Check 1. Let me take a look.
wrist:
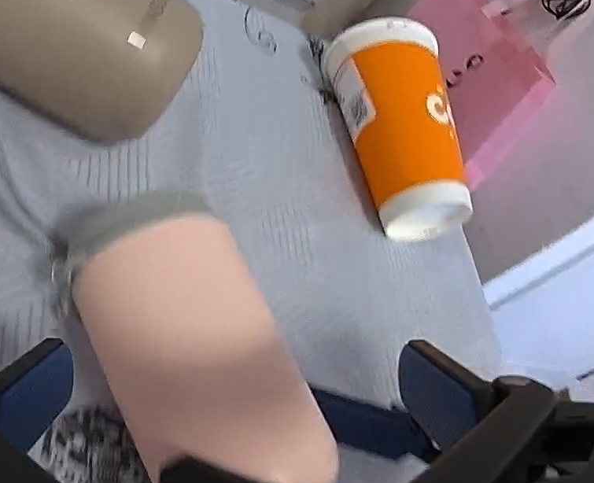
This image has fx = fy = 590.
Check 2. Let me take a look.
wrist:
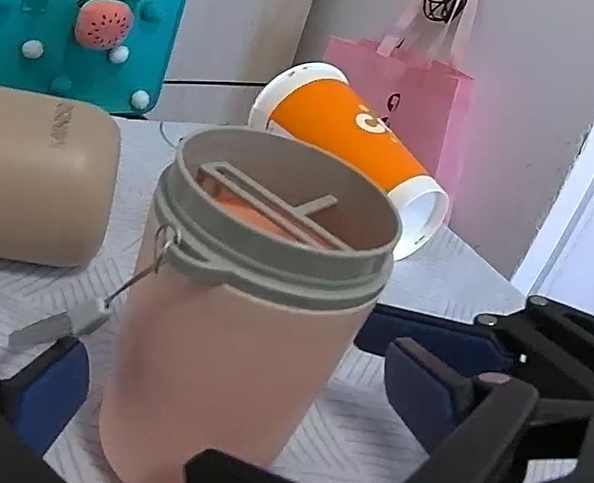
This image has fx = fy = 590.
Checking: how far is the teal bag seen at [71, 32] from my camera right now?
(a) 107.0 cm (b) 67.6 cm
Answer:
b
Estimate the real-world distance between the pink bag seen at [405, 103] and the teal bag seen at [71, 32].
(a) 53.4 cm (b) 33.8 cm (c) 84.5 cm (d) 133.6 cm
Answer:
a
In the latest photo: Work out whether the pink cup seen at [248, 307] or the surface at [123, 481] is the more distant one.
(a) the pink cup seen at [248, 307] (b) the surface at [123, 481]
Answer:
b
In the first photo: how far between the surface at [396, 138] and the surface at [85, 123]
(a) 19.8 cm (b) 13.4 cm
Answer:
a
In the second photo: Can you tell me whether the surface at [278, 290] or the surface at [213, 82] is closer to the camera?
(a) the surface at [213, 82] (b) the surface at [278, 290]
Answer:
b
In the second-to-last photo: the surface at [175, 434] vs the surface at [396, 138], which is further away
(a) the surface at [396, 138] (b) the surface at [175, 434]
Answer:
a
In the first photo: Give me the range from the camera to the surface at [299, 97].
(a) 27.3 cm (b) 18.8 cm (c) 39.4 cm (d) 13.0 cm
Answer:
c
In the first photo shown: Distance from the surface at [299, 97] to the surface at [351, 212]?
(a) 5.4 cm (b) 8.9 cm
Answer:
b
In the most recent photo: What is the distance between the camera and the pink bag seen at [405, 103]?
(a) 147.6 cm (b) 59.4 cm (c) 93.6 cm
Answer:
c
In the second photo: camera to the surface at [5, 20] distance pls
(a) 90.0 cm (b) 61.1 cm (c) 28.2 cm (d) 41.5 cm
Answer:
b
